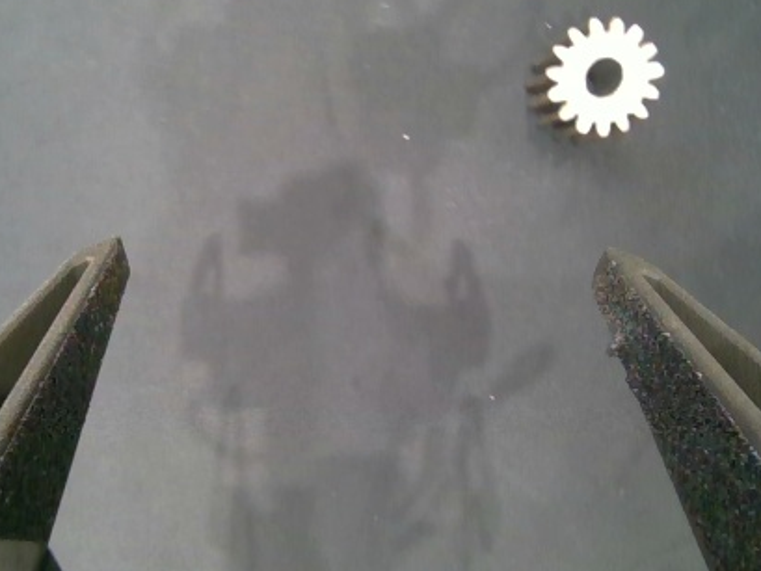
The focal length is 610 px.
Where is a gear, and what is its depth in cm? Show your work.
Position in the image: (590, 88)
Edges: (575, 132), (625, 22)
Size in pixels = √((625 - 575)² + (132 - 22)²) = 121 px
Actual size ≈ 4.3 cm
Depth = focal length × actual size / size in pixels = 610 × 4.3 / 121 = 21.7 cm
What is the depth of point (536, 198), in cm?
25.6
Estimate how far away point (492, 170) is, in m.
0.254
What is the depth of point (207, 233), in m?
0.261
